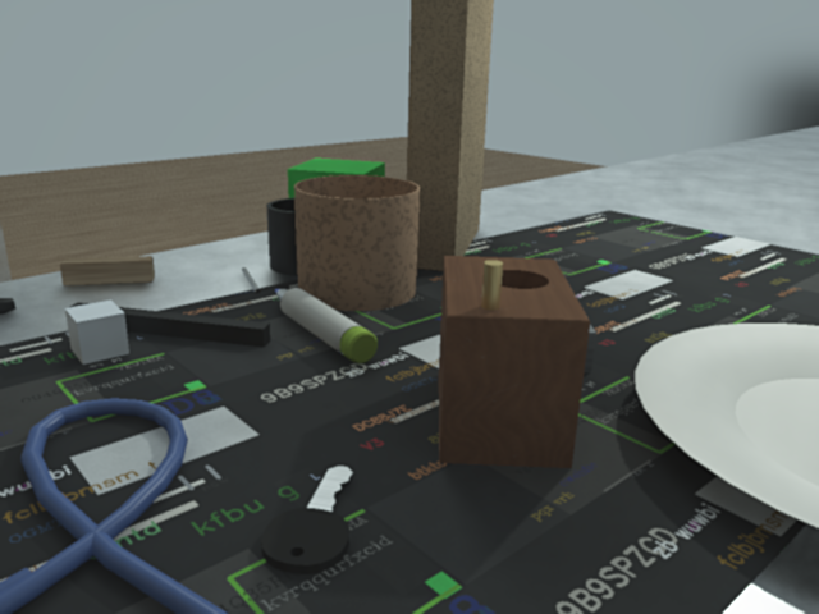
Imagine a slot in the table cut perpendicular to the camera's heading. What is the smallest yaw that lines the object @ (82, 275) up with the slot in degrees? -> 12 degrees
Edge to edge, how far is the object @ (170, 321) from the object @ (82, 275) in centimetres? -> 6 cm
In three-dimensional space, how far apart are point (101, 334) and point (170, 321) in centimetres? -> 4 cm
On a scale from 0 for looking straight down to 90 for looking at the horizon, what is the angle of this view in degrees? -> 69 degrees
